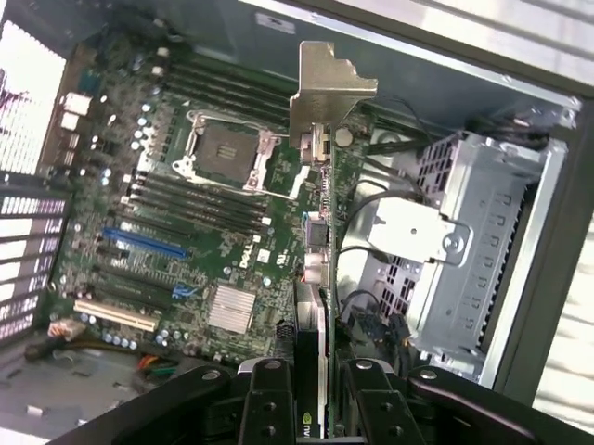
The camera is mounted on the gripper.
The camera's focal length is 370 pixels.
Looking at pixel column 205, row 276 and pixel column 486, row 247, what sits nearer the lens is pixel column 486, row 247.
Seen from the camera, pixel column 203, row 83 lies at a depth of 38 cm.
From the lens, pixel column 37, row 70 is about 31 cm away.
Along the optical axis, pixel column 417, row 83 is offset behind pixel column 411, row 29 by 6 cm.
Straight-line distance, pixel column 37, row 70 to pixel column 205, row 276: 24 cm.
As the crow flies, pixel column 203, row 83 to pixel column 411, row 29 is 22 cm.
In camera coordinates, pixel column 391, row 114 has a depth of 39 cm.
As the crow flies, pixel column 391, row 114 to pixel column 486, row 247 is 17 cm.
